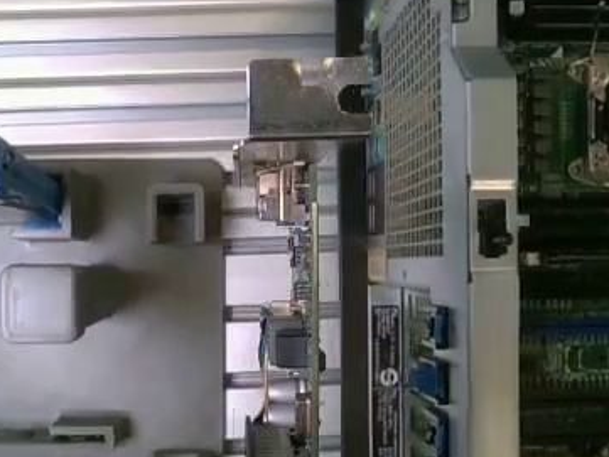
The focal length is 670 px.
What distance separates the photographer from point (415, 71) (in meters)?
0.290

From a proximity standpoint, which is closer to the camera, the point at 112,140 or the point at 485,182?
the point at 485,182

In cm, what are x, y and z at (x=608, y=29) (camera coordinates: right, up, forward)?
(16.8, 11.0, 39.9)

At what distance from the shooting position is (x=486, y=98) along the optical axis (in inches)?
9.09

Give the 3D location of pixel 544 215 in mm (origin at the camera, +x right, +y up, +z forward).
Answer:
(132, 7, 386)

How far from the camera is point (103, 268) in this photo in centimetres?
36.7

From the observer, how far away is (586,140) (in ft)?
1.292

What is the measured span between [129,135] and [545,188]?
23.9cm

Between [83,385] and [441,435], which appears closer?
[441,435]

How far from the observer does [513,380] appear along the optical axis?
0.743 ft

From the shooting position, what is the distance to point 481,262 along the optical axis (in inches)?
8.98

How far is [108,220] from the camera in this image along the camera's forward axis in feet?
1.214

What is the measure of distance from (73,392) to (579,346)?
11.34 inches

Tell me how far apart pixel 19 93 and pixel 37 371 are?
0.533ft

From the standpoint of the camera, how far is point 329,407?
15.21 inches

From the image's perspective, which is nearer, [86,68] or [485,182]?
[485,182]

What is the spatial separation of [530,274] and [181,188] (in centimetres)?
20.0

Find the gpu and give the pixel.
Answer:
(301,324)
